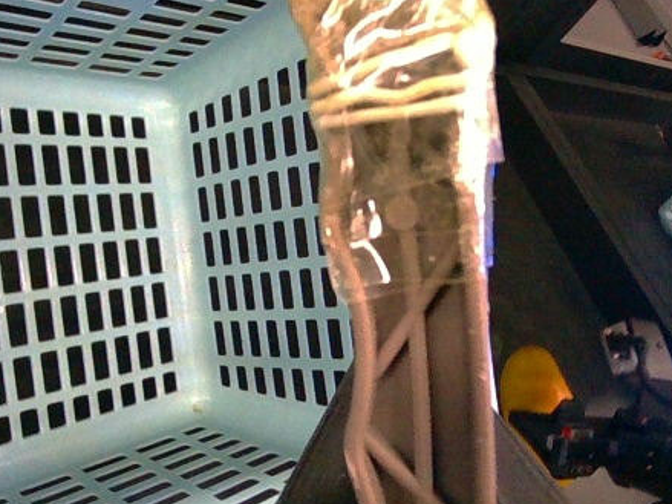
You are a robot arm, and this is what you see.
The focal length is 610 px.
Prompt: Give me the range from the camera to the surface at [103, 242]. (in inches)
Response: 13.3

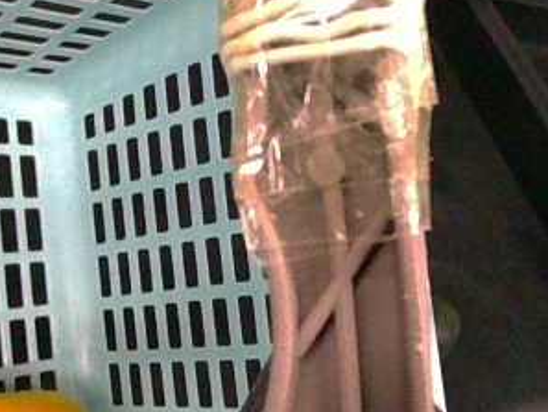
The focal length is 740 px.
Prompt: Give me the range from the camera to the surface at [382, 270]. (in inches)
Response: 2.6

